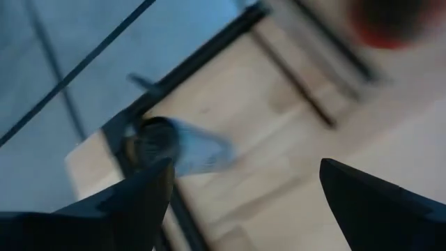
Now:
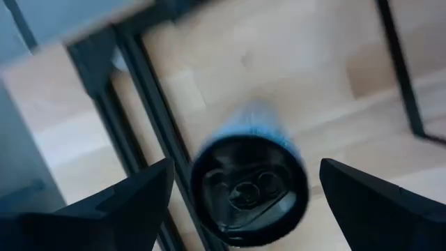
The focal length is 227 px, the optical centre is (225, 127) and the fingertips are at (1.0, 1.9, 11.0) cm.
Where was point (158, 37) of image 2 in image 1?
[151, 113]
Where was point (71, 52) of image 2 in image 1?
[104, 132]
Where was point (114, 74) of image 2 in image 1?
[127, 140]
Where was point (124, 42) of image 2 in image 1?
[131, 120]
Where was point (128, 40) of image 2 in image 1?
[134, 118]
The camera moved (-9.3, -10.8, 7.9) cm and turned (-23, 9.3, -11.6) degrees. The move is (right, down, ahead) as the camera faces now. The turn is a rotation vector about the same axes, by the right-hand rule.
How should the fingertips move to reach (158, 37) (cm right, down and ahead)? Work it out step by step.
Match in image 1: (151, 113)
Lens distortion: small
Without the rotation = (151, 113) rotated by (23, -9.3, 11.6) degrees = (110, -14)
Parallax in y = -14 - 37 = -51 px
Pixels from centre = -14 - 127 = -141 px
Depth = (focal length * move down - pixels from centre * move ahead) / parallax = (227 * (-10.8) - (-141) * 7.9) / (-51) = (-2451.6 - (-1113.9)) / (-51) = -1337.7 / (-51) = 26.2 cm
Right of the camera = (x - centre x) * depth / focal length = (158 - 225) * 26.2 / 227 = -7.7 cm
Down from the camera = (y - centre y) * depth / focal length = (37 - 127) * 26.2 / 227 = -10.4 cm
From the fingertips = (right, down, depth) - fingertips = (-7.7, -10.4, 26.2) - (1.0, 1.9, 11.0) = (-8.7, -12.3, 15.2) cm
Between the fingers? no
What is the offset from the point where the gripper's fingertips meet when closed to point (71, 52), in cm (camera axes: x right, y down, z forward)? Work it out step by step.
Match in image 1: (104, 132)
Lens distortion: small
Without the rotation = (104, 132) rotated by (23, -9.3, 11.6) degrees = (47, -4)
Parallax in y = -4 - 52 = -56 px
Pixels from centre = -4 - 127 = -131 px
Depth = (focal length * move down - pixels from centre * move ahead) / parallax = (227 * (-10.8) - (-131) * 7.9) / (-56) = (-2451.6 - (-1034.9)) / (-56) = -1416.7 / (-56) = 25.3 cm
Right of the camera ~ -17.4 cm
Down from the camera ~ -8.5 cm
From the fingertips = (right, down, depth) - fingertips = (-17.4, -8.5, 25.3) - (1.0, 1.9, 11.0) = (-18.4, -10.4, 14.3) cm
Between the fingers? no
